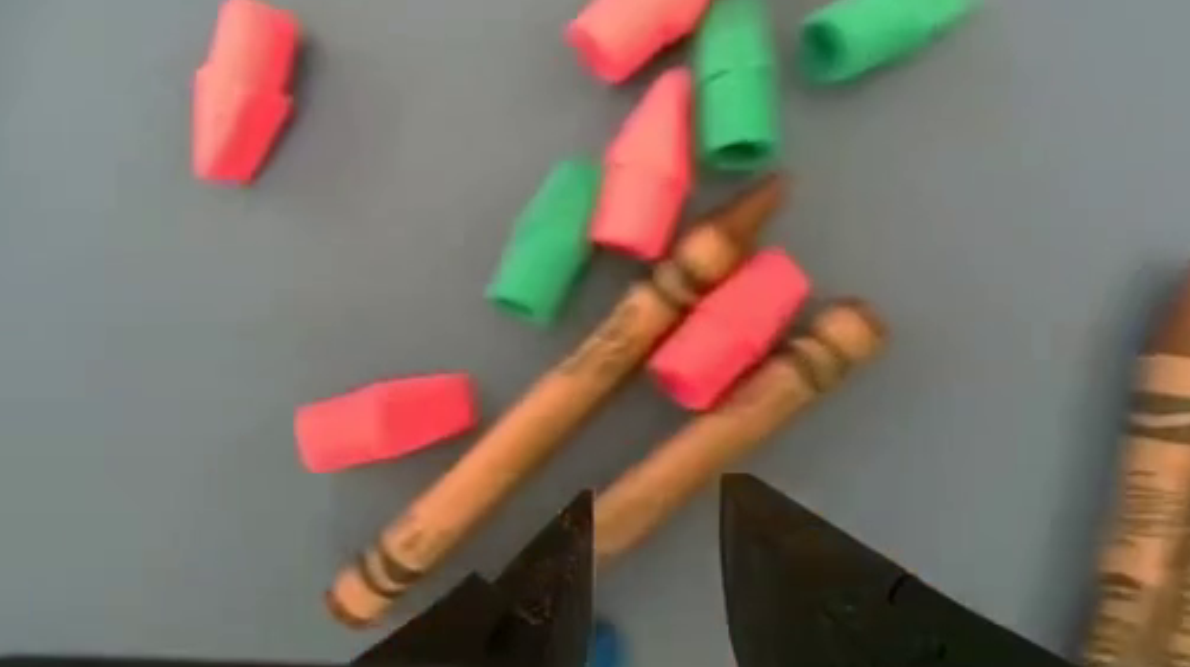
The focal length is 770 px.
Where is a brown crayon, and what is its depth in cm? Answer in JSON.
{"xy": [566, 393], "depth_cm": 11.1}
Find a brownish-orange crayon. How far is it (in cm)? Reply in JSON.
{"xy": [1176, 367], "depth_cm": 10.3}
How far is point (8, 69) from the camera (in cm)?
12.0
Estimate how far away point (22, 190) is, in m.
0.123
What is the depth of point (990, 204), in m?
0.112
